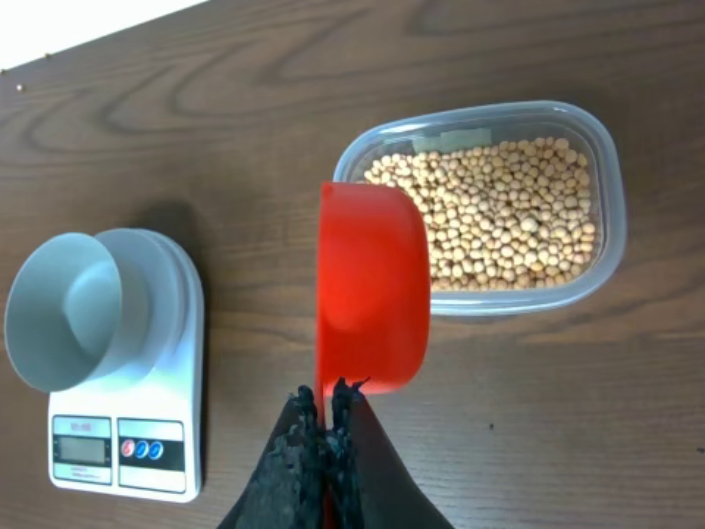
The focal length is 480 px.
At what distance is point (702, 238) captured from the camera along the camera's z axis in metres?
0.306

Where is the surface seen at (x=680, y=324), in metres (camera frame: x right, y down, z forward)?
(0.195, 0.035, 0.300)

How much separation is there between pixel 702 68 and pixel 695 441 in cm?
23.3

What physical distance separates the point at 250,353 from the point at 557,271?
0.231m

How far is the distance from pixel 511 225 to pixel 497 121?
63mm

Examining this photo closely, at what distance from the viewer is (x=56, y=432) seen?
1.299ft

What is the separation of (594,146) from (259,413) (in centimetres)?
28.8

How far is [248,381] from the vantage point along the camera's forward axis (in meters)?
0.374

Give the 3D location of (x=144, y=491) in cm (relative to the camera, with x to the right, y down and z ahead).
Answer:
(-16.6, 18.1, 36.6)

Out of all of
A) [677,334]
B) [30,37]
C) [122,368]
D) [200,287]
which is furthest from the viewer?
[30,37]

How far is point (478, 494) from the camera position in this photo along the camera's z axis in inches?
12.29

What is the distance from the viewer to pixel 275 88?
42.0cm

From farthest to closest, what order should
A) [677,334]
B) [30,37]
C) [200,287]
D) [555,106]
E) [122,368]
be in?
1. [30,37]
2. [200,287]
3. [122,368]
4. [677,334]
5. [555,106]

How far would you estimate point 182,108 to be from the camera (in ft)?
1.472

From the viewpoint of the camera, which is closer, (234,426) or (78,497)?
(234,426)

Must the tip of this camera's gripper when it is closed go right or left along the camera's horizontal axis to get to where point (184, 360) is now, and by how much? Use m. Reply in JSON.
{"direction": "left", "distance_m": 0.125}

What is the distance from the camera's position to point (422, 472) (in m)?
0.325

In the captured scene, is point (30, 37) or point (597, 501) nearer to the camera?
point (597, 501)

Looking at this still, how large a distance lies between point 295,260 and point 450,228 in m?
0.135

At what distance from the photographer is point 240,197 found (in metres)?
0.409

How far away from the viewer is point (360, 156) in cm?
30.6

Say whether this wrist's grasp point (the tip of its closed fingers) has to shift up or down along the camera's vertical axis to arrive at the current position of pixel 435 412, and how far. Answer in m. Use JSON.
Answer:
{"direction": "down", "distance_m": 0.066}

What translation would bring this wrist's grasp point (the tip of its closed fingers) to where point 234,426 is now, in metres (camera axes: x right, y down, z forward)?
(-0.086, 0.094, 0.275)

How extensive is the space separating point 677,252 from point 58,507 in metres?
0.523

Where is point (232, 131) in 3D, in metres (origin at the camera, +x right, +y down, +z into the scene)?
(-0.109, -0.121, 0.425)

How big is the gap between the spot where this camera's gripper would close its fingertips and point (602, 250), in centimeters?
21.7

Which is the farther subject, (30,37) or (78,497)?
(30,37)
